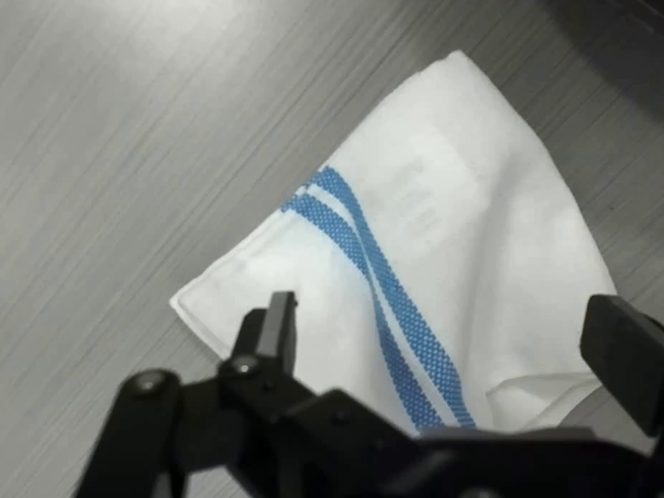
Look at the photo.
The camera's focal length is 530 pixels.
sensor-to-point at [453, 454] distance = 8 cm
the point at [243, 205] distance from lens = 24 cm
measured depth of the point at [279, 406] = 10 cm
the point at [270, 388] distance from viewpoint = 11 cm
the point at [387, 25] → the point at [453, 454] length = 18 cm
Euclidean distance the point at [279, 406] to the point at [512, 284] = 15 cm
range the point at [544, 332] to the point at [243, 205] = 14 cm
